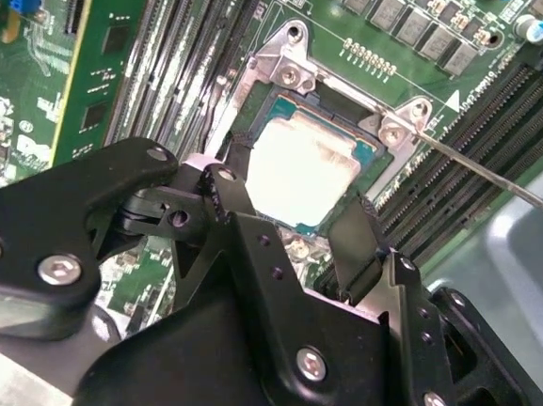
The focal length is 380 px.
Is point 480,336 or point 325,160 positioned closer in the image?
point 480,336

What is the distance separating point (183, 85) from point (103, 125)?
0.035 meters

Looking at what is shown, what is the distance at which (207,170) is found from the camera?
113 millimetres

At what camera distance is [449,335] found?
103 mm

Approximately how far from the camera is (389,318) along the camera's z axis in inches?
3.66

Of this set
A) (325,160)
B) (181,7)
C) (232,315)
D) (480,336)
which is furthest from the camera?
(325,160)

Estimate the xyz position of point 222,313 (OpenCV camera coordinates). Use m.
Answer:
(-0.009, 0.021, 0.071)

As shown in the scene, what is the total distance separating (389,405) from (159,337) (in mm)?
44

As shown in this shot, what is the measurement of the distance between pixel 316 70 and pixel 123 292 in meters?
0.165

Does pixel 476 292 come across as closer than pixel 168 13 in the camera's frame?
No

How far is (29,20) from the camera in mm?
134

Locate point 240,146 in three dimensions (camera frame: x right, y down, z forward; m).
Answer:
(-0.011, -0.020, 0.134)

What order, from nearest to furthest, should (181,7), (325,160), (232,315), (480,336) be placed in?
(232,315), (480,336), (181,7), (325,160)

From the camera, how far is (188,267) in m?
0.105

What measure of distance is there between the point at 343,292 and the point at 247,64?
8.8 centimetres

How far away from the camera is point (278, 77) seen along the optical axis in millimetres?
136

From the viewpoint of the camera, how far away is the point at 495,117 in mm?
142

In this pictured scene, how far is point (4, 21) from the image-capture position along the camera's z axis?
123mm

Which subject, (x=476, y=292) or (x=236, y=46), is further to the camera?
(x=476, y=292)

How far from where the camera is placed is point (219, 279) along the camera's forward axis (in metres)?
0.089

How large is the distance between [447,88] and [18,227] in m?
0.141

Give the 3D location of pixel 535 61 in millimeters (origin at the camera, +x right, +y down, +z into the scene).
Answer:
(88, -47, 122)

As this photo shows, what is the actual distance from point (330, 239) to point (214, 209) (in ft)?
0.219
